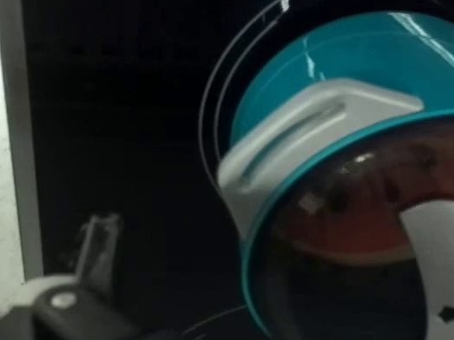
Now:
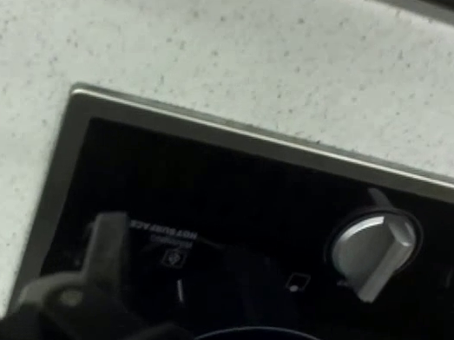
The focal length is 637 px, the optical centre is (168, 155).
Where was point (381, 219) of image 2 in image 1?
out of view
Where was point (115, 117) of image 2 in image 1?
out of view
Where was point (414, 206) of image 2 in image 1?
out of view
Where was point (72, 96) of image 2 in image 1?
out of view
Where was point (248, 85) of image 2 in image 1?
out of view
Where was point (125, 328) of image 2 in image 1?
on the gripper
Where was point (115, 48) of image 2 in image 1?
out of view
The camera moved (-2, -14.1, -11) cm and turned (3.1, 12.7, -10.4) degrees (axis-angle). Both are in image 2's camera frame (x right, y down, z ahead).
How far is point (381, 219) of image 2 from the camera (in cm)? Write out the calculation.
Match in image 1: out of view, so can't triangulate
Depth ≈ 30.8 cm
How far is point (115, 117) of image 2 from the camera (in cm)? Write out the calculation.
Match in image 1: out of view, so can't triangulate
Depth ≈ 27.0 cm
